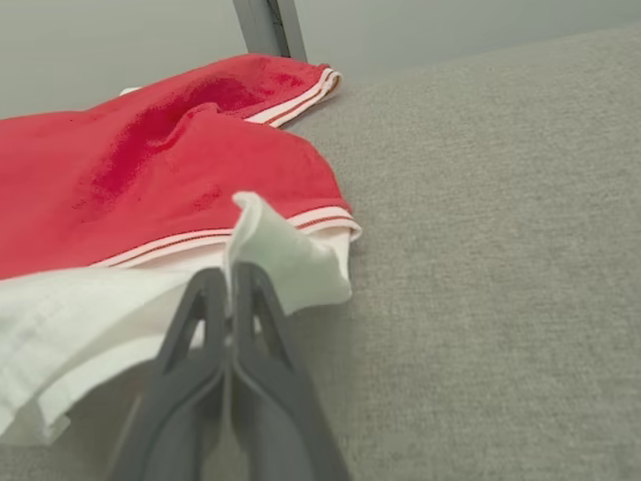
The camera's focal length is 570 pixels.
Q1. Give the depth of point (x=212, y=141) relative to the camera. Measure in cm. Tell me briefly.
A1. The depth is 25.0cm.

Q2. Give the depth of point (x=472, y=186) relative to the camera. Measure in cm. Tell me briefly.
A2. The depth is 23.7cm.

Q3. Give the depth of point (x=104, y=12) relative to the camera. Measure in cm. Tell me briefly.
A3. The depth is 64.9cm.

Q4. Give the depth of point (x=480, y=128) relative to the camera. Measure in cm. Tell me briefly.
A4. The depth is 27.2cm.

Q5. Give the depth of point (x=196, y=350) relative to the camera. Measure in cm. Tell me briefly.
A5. The depth is 8.3cm.

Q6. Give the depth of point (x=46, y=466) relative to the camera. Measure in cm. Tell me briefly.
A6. The depth is 16.5cm.

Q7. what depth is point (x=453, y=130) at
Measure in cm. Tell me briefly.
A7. Around 27.5cm.

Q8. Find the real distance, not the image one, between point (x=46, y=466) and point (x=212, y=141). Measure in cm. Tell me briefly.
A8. 14.7cm

